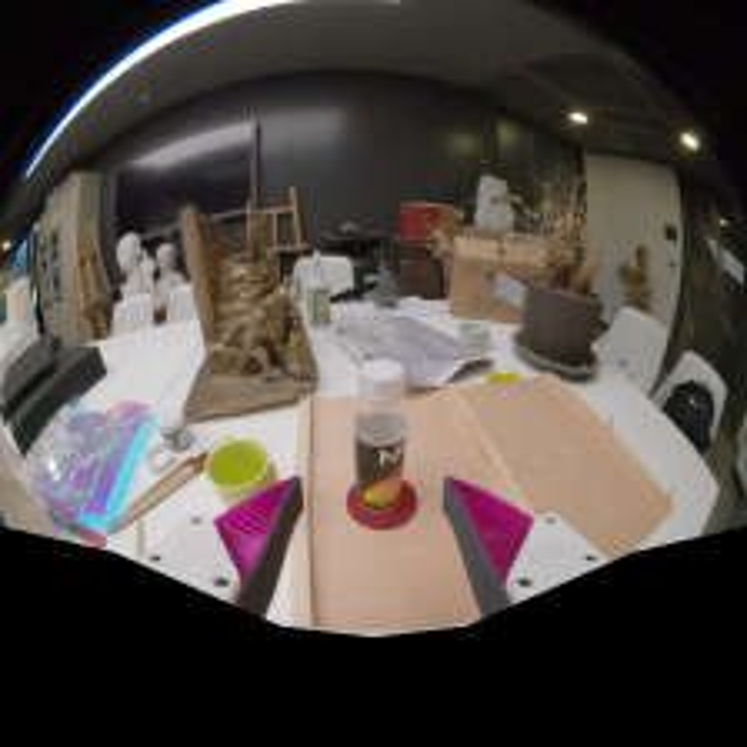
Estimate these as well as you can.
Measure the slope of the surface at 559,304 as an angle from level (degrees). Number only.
86
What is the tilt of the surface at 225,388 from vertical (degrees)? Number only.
88
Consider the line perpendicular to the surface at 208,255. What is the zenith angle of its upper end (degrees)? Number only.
85
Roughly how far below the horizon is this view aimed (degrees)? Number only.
30
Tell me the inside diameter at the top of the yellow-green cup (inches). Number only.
3
